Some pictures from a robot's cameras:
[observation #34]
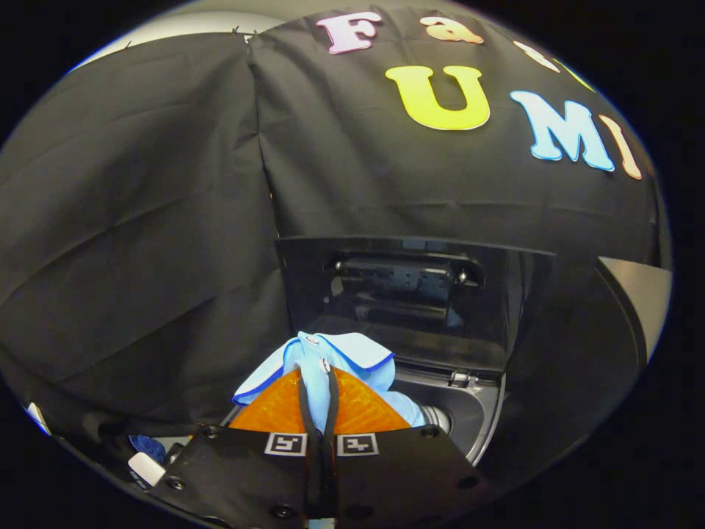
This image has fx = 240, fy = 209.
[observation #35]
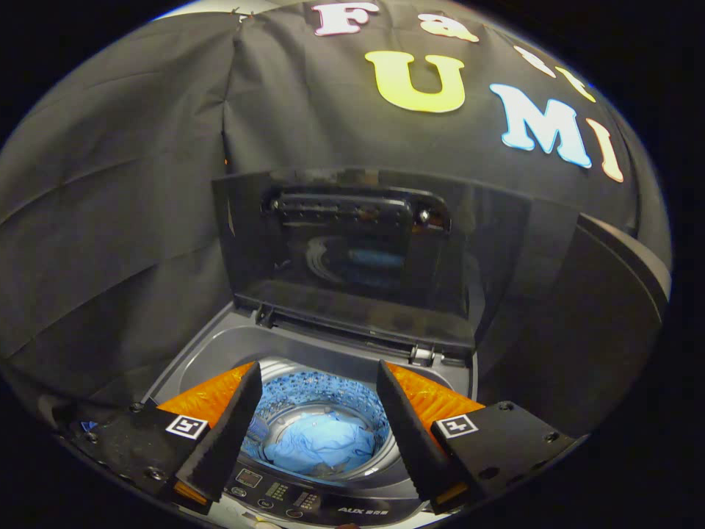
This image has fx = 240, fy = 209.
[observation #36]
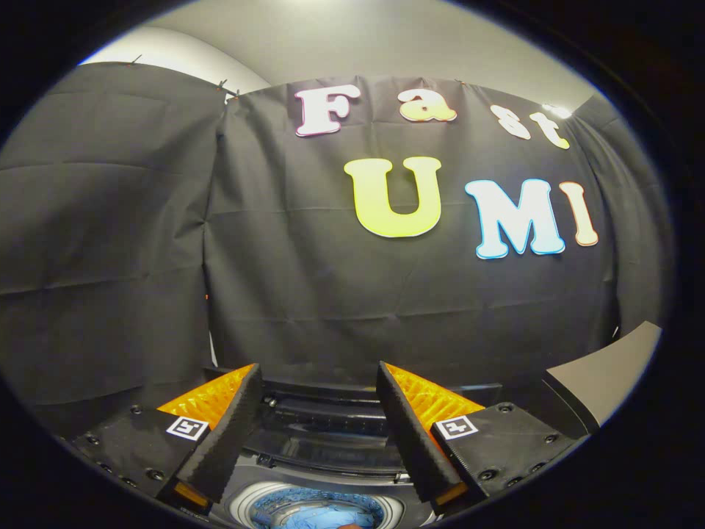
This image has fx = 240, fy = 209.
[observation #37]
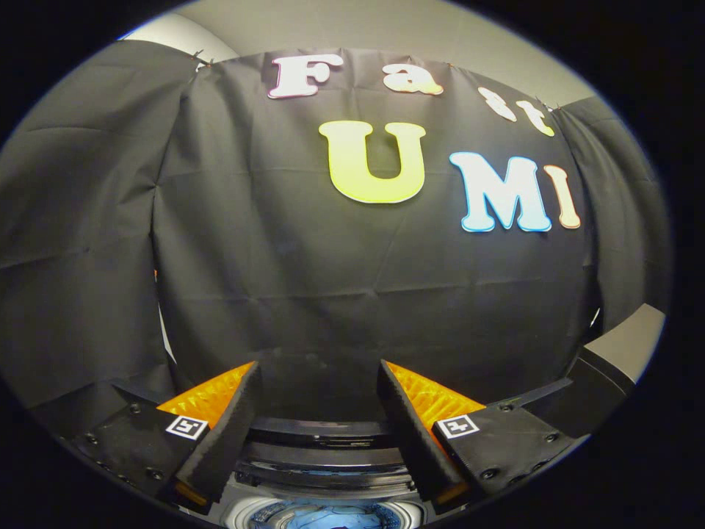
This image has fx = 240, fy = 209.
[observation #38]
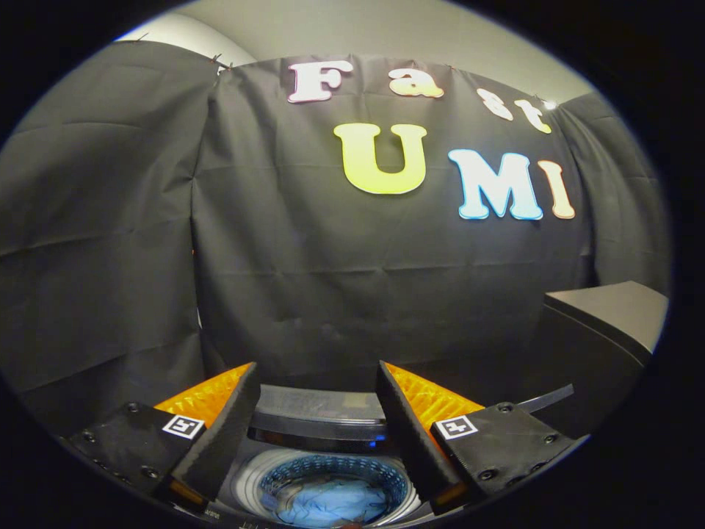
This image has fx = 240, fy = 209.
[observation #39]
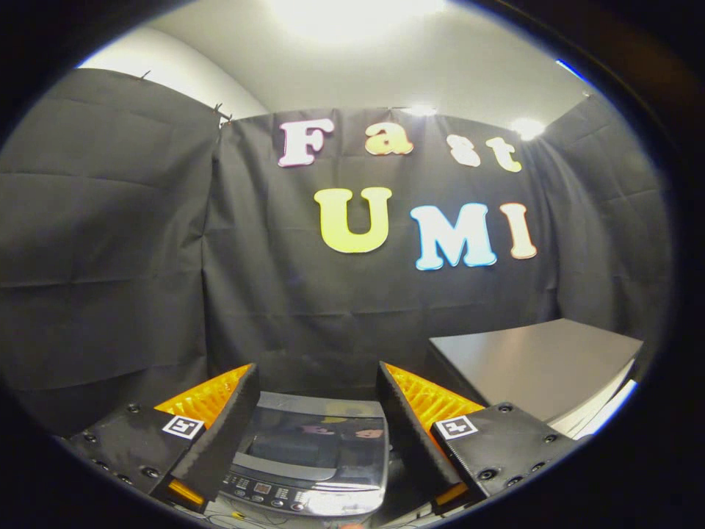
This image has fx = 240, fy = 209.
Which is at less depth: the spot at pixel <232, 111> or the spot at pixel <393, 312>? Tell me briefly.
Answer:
The spot at pixel <393, 312> is in front.
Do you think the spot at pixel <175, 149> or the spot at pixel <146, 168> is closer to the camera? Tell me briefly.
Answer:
The closer one is the spot at pixel <146, 168>.
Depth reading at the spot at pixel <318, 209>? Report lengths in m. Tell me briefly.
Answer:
It's roughly 0.993 meters from the lens.
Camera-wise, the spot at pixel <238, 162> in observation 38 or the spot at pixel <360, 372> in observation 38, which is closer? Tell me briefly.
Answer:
the spot at pixel <238, 162> in observation 38
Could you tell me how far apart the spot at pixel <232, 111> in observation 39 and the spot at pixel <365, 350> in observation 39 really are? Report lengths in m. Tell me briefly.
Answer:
approx 1.894 meters
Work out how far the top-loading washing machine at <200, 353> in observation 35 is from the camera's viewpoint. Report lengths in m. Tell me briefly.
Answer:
Approximately 0.246 meters.
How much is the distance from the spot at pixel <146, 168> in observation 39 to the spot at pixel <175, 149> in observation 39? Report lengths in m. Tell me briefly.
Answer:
I get 0.199 meters.
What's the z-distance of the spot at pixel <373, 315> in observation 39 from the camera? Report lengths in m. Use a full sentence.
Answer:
The camera is 0.948 meters from the spot at pixel <373, 315> in observation 39.
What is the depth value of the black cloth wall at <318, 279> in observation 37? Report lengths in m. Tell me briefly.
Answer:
Looks like 0.626 meters.
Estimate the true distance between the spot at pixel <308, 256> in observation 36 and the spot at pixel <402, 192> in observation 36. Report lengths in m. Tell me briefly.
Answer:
Just about 0.389 meters.
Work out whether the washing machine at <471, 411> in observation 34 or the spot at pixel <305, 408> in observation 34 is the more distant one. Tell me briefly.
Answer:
The washing machine at <471, 411> in observation 34, by depth.
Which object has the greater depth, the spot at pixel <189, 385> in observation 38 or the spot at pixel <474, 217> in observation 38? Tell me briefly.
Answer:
The spot at pixel <474, 217> in observation 38 is further away.
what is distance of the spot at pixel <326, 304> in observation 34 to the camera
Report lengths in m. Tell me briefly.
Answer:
About 0.366 meters from the camera.
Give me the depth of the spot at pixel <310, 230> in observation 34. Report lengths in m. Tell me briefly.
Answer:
It's 0.804 meters away.
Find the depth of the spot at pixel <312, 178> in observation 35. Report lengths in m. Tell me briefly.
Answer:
About 0.223 meters from the camera.
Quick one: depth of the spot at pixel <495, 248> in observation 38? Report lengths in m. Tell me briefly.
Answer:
Roughly 0.745 meters.
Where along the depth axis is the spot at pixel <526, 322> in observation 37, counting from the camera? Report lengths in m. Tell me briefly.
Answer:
I'd estimate 0.666 meters.
